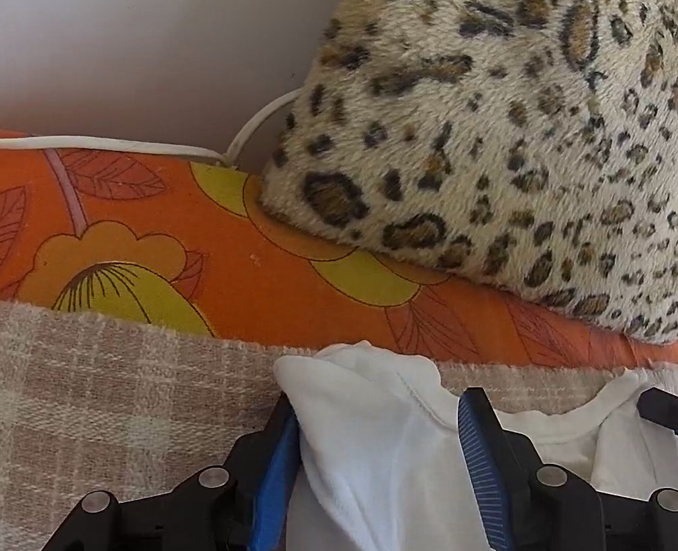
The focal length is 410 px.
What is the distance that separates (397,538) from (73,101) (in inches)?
10.02

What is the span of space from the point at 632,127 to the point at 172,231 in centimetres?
21.3

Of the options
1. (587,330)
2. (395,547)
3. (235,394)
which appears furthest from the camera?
(587,330)

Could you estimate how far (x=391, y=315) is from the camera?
0.555 ft

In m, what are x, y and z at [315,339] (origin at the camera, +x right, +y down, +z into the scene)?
(-0.009, 0.023, 0.149)

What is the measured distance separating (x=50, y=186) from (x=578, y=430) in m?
0.259

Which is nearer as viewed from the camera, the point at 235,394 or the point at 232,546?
the point at 232,546

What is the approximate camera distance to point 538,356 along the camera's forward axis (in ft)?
0.625

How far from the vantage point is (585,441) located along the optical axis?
0.163 meters

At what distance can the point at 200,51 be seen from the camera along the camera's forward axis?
0.589 ft

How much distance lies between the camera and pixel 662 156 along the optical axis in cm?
16.6

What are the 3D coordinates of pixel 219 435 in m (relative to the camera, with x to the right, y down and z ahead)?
(-0.036, 0.046, 0.112)

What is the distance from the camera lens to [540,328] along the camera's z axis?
0.204 m

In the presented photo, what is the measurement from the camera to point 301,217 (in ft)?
0.545

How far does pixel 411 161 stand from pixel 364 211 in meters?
0.027

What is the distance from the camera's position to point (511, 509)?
0.063 m
